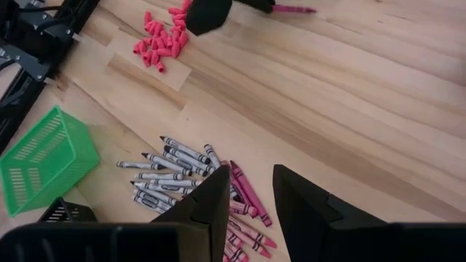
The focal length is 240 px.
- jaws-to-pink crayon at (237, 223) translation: left 0.004 meters, then down 0.145 meters, then forward 0.131 meters
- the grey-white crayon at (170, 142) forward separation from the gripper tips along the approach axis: 0.223 meters
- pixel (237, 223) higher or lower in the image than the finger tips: lower
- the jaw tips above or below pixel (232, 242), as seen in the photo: above
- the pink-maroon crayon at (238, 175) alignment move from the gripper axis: left 0.002 meters, then down 0.099 meters
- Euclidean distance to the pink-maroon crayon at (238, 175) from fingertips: 0.193 meters
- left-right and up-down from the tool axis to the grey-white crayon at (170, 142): left 0.100 meters, then down 0.079 meters
